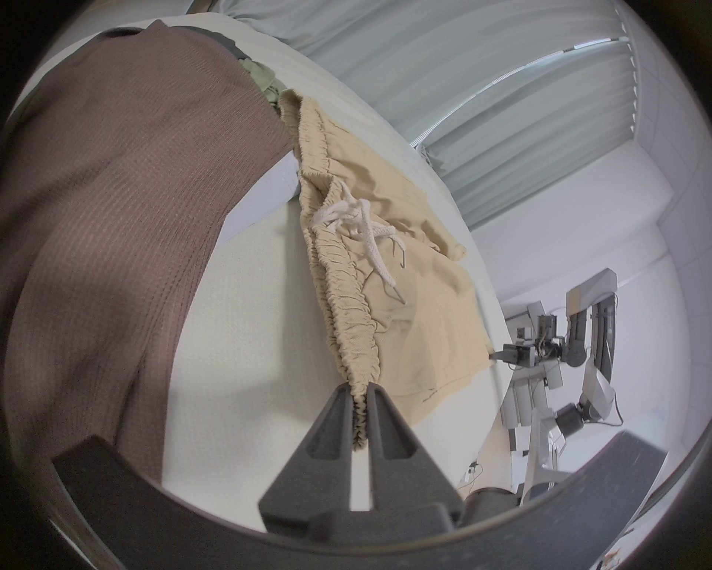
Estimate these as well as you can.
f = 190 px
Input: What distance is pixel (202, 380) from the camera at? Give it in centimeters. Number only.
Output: 7.1
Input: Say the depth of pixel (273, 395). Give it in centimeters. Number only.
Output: 9.2
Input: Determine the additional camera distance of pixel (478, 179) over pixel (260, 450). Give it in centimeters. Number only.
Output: 132.8
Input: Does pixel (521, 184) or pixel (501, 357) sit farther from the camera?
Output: pixel (521, 184)
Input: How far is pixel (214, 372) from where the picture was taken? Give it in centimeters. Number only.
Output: 7.7
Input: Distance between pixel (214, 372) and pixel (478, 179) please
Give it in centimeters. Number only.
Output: 202.1
